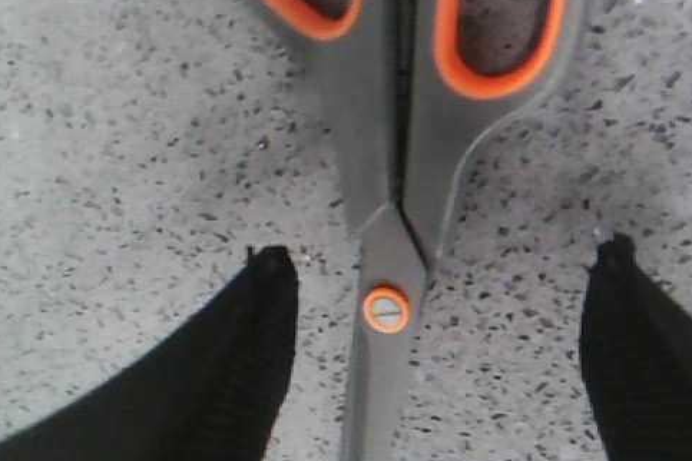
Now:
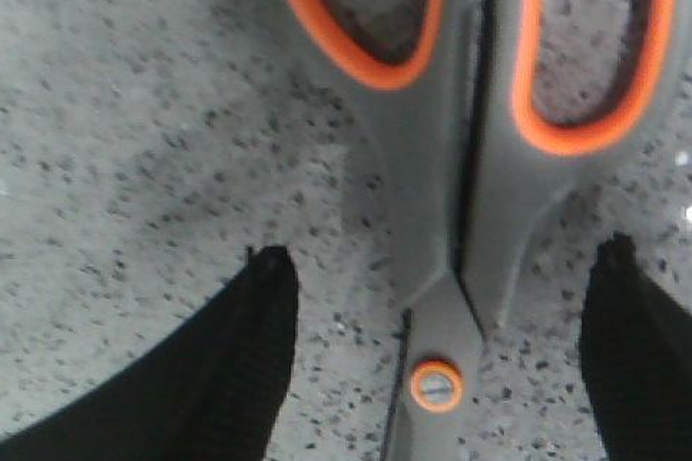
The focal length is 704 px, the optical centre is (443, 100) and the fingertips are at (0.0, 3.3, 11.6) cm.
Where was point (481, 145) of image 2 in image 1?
[412, 91]
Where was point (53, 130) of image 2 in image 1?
[53, 81]
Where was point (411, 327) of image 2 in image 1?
[364, 256]
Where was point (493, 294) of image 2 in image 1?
[432, 227]
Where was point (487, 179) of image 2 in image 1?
[418, 121]
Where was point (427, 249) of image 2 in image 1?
[372, 186]
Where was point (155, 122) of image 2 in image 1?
[137, 72]
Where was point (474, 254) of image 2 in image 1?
[412, 190]
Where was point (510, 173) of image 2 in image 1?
[438, 116]
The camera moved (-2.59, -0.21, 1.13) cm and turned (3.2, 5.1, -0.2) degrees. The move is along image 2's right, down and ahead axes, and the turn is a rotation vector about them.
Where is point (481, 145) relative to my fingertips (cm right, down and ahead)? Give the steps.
Same point in image 1: (412, 91)
Lens distortion: small
Without the rotation = (412, 91) rotated by (-3.2, -5.1, 0.2) degrees = (349, 130)
Parallax in x = 349 - 481 = -132 px
Pixels from centre = 349 - 443 = -94 px
Depth = (focal length · move right - pixels from centre · move ahead) / parallax = (704 · (-2.59) - (-94) · 1.13) / (-132) = (-1823.36 - (-106.22)) / (-132) = -1717.14 / (-132) = 13.0 cm
Right of the camera = (x - centre x) · depth / focal length = (481 - 443) · 13.0 / 704 = 0.7 cm
Down from the camera = (y - centre y) · depth / focal length = (145 - 100) · 13.0 / 704 = 0.8 cm
From the fingertips = (right, down, depth) - fingertips = (0.7, 0.8, 13.0) - (0.0, 3.3, 11.6) = (0.7, -2.5, 1.4) cm
Between the fingers? no
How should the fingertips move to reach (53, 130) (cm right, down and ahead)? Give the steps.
Same point in image 1: (53, 81)
Lens distortion: small
Without the rotation = (53, 81) rotated by (-3.2, -5.1, 0.2) degrees = (-33, 119)
Parallax in x = -33 - 53 = -86 px
Pixels from centre = -33 - 443 = -476 px
Depth = (focal length · move right - pixels from centre · move ahead) / parallax = (704 · (-2.59) - (-476) · 1.13) / (-86) = (-1823.36 - (-537.88)) / (-86) = -1285.48 / (-86) = 14.9 cm
Right of the camera ≈ -8.1 cm
Down from the camera ≈ 0.6 cm
From the fingertips = (right, down, depth) - fingertips = (-8.1, 0.6, 14.9) - (0.0, 3.3, 11.6) = (-8.1, -2.7, 3.3) cm
Between the fingers? no
